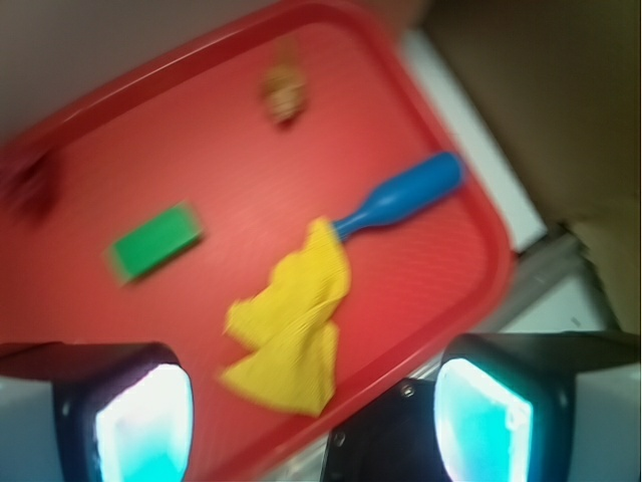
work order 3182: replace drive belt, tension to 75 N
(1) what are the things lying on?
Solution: a red tray
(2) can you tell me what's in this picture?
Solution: a robot gripper is over a red tray holding a yellow cloth, something with a blue handle, a green block, a small tan object and a blurry dark red thing.
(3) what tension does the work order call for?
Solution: it calls for a tension of 75 N.
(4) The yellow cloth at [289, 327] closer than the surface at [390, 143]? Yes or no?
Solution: Yes
